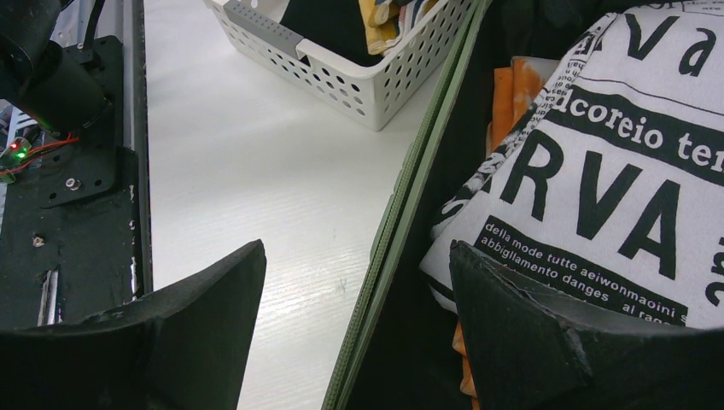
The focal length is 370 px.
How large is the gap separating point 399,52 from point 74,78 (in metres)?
0.283

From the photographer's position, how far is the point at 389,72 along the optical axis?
262 millimetres

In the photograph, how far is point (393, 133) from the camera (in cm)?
32.2

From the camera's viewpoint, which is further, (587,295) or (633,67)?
(633,67)

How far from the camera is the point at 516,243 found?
0.191m

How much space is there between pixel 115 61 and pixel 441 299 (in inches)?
16.05

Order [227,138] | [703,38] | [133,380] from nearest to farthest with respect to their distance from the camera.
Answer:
[133,380]
[703,38]
[227,138]

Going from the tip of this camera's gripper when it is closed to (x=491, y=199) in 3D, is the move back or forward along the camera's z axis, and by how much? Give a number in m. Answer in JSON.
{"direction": "forward", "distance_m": 0.047}

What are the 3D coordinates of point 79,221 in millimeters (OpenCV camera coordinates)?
(-239, 13, 313)

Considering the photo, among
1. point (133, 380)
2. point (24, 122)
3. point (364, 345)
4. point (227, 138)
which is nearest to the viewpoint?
point (133, 380)

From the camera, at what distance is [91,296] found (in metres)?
0.283

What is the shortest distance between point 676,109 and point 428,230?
159mm

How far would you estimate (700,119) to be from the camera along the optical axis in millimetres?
204

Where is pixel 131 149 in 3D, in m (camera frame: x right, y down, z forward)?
(-0.213, -0.053, 0.342)

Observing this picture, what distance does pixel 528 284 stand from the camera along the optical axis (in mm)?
96

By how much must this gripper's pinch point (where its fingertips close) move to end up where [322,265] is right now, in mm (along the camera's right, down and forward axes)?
(-27, 28, 131)

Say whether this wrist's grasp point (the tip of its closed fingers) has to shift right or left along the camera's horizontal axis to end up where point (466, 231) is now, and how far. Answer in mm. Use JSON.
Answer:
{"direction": "right", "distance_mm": 57}

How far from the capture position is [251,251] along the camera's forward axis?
0.128m

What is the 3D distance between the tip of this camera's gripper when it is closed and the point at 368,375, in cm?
5.6

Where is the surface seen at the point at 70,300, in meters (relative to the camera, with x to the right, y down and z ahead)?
(-0.224, 0.072, 0.283)

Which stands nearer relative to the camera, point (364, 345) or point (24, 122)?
point (364, 345)

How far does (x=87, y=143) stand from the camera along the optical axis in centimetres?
33.8

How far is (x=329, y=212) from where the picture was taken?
29.8 cm

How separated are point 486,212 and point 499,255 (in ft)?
0.077

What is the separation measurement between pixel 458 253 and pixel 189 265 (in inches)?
9.21

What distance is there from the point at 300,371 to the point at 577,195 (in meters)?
0.204

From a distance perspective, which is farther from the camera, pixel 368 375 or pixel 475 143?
pixel 475 143
